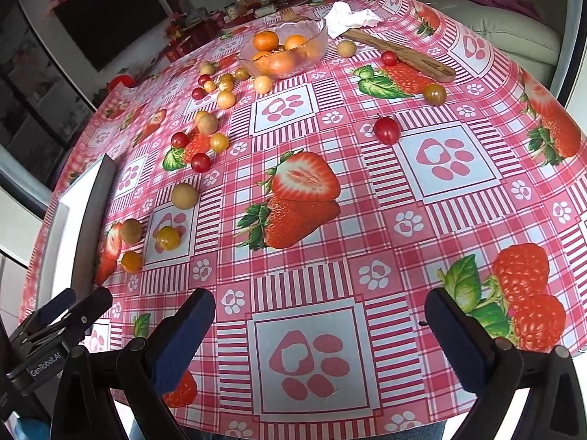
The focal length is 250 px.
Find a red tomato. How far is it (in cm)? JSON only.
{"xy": [387, 130], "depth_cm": 17.8}
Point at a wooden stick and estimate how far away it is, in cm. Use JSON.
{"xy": [400, 54], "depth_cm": 24.2}
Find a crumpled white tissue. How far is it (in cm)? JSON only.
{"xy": [349, 17], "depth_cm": 29.4}
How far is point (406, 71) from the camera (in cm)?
23.8
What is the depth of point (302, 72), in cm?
28.4
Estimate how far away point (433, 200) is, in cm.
15.9
